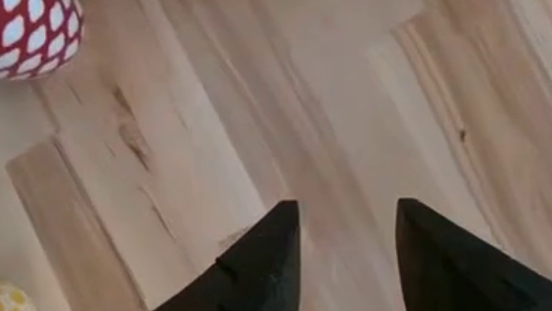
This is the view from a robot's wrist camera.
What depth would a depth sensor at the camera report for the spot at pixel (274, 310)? 2.6 inches
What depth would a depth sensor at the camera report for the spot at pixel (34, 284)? 11.9 inches
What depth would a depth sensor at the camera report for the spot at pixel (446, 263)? 2.9 inches
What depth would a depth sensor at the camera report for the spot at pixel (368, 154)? 10.2 inches
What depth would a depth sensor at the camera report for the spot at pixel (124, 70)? 11.4 inches
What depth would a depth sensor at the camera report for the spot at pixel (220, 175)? 10.9 inches
